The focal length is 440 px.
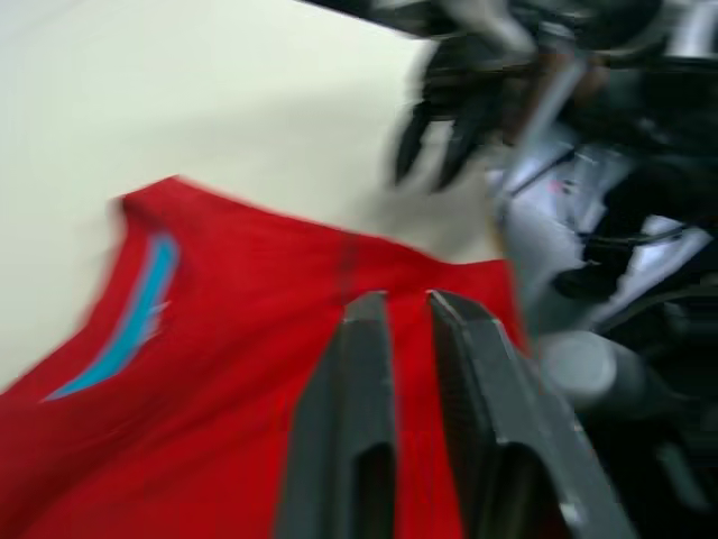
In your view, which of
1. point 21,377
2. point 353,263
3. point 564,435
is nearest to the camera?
point 564,435

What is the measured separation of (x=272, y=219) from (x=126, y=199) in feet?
0.25

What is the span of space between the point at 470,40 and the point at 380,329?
218 millimetres

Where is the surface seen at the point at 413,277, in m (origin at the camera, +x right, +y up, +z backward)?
(0.030, -0.005, -0.251)

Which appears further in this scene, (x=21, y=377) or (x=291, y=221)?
(x=291, y=221)

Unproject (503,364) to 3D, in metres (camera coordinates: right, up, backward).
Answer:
(0.021, -0.014, -0.065)

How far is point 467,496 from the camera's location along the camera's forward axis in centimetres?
6.7

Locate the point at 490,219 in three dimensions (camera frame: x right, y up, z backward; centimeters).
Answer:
(9.1, 3.4, -30.7)

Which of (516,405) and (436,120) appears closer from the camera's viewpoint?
(516,405)

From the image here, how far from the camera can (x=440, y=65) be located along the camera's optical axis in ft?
0.80

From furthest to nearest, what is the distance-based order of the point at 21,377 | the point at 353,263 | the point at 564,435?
the point at 353,263
the point at 21,377
the point at 564,435

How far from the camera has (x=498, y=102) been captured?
9.81 inches

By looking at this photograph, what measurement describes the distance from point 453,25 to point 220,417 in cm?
22.9

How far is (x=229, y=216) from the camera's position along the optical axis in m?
0.24

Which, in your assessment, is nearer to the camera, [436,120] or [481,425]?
[481,425]

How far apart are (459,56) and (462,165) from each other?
0.191 feet

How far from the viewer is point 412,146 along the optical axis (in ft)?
0.90

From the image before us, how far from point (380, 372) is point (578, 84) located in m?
0.29

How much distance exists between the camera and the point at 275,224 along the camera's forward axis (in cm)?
25.0

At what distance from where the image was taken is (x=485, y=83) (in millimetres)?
243

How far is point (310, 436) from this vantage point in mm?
60

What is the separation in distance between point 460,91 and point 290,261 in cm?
13.5

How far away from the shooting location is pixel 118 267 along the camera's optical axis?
0.22 metres
